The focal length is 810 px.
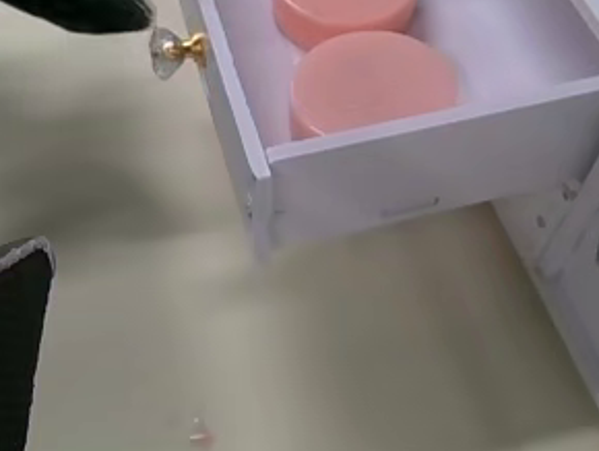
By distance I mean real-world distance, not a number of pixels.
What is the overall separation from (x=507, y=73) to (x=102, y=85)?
0.187 m

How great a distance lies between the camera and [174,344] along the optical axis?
307 mm

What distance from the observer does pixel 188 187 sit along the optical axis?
0.345 metres

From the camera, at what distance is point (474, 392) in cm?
30.3

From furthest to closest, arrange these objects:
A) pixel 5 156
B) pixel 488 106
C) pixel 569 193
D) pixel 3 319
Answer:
pixel 5 156, pixel 569 193, pixel 488 106, pixel 3 319

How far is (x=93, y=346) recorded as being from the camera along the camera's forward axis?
0.305 meters

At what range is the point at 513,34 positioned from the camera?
29.5 centimetres

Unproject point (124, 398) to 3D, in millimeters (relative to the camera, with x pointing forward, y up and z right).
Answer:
(295, -63, -64)

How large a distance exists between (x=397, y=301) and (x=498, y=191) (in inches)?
2.94

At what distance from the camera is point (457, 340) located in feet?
1.030

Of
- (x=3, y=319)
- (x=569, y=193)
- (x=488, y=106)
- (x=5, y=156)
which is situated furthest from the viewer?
(x=5, y=156)

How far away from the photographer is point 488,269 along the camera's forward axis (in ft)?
1.083

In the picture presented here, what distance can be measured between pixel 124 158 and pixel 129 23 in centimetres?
7.8

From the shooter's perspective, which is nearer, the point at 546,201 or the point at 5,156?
the point at 546,201

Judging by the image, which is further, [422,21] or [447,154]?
[422,21]

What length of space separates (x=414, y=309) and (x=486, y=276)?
0.034 metres

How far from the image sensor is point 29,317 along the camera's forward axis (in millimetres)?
91

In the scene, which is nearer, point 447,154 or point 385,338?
point 447,154

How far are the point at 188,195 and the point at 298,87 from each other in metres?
0.097

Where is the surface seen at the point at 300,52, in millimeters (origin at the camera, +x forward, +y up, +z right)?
(295, 63, 0)

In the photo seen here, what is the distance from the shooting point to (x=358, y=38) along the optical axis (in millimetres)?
274

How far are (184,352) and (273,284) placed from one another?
4.4 cm

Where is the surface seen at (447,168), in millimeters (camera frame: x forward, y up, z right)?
(244, 17, 44)
